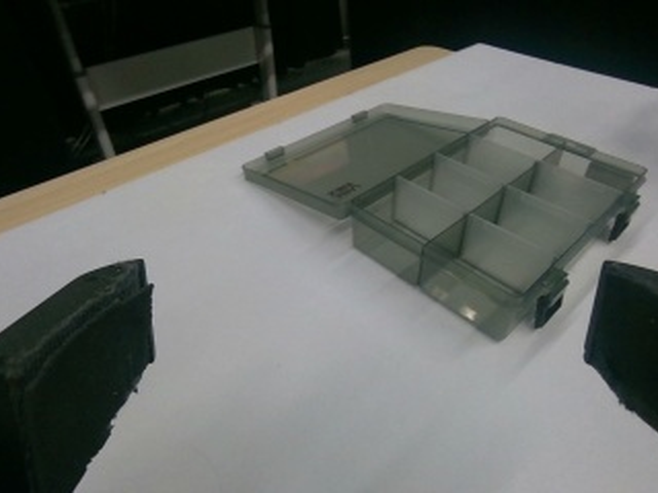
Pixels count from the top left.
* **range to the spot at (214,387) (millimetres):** 252
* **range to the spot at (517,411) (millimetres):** 238
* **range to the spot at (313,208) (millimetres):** 356
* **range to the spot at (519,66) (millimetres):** 610
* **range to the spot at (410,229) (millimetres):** 349
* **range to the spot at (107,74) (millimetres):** 1525
